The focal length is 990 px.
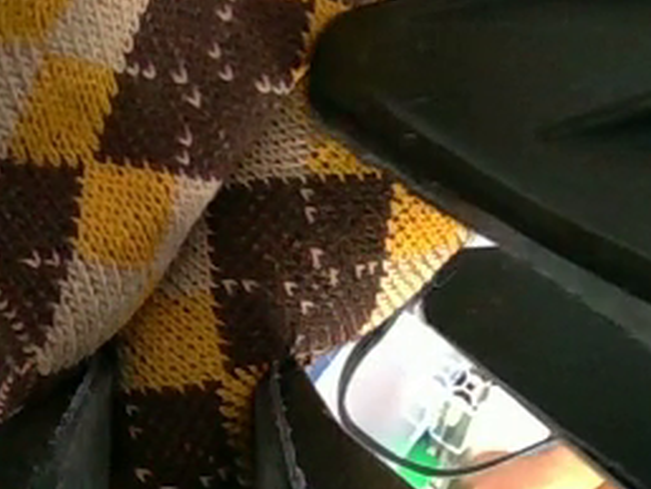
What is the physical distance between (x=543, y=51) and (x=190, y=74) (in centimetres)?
3.9

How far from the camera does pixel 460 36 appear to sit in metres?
0.112

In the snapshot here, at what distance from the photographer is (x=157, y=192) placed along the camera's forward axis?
11.6 cm

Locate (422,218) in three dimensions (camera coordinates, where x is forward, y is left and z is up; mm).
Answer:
(136, -13, 4)

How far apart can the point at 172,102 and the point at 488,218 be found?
0.124 ft

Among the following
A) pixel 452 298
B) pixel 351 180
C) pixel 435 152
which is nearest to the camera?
pixel 435 152

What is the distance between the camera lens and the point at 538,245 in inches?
3.80

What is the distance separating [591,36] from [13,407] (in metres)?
0.079

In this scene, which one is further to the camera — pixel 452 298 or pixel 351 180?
pixel 452 298

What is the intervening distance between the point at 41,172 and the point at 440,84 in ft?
0.145

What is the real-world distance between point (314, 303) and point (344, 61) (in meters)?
0.033

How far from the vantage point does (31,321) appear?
10.9 centimetres

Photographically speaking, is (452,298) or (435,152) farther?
(452,298)

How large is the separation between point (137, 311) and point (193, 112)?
29 millimetres

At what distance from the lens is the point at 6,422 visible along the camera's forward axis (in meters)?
0.101

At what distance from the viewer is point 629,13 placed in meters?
0.105

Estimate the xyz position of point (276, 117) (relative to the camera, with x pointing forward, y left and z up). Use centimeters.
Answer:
(12.7, 0.6, 1.6)

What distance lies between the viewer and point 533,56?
0.351 ft

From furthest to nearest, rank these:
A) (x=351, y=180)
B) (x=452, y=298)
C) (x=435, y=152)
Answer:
(x=452, y=298) > (x=351, y=180) > (x=435, y=152)

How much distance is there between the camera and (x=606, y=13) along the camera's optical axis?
10.6 cm

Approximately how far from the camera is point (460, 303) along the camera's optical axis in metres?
0.166

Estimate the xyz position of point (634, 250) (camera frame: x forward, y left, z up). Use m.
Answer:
(0.091, -0.027, -0.001)
